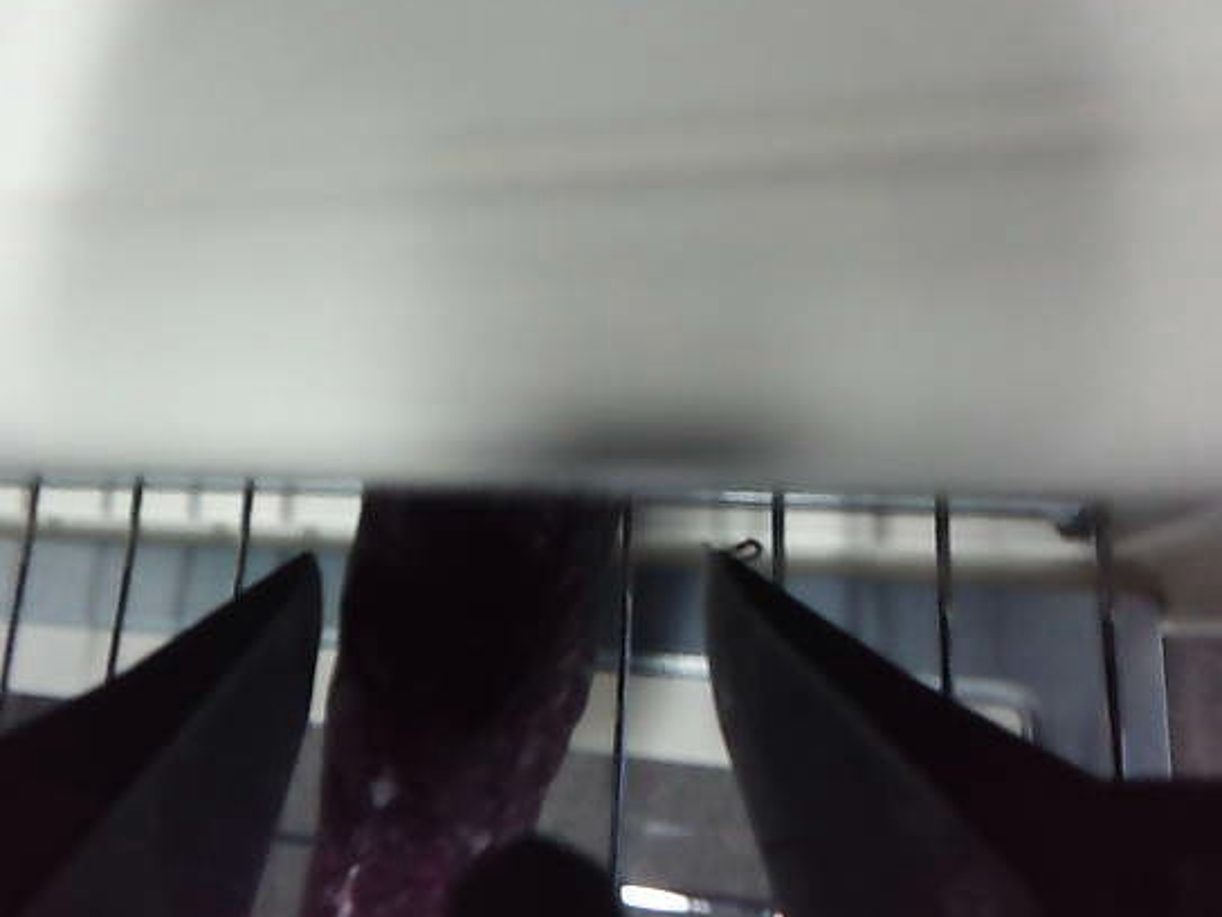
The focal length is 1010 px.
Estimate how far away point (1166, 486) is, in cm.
10.2
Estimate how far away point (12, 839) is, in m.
0.063
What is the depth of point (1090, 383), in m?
0.088
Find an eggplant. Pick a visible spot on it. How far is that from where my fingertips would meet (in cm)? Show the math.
Where the fingertips would meet: pixel (529, 626), depth: about 12.3 cm
Eggplant: pixel (461, 702), depth: about 12.6 cm
Ahead = object depth - fingertip depth = 12.6 - 12.3 = 0.3 cm
Right of the fingertips: about -0.8 cm
Down from the fingertips: about 1.0 cm
Total distance = sqrt(ahead^2 + right^2 + down^2) = sqrt(0.3^2 + (-0.8)^2 + 1.0^2) = 1.3 cm
